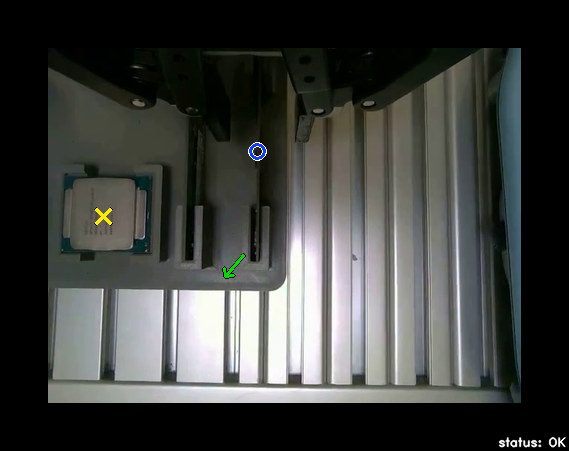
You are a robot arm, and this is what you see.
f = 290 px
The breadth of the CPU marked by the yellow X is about 1.9 inches.
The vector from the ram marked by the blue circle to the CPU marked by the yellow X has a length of 3.8 inches.
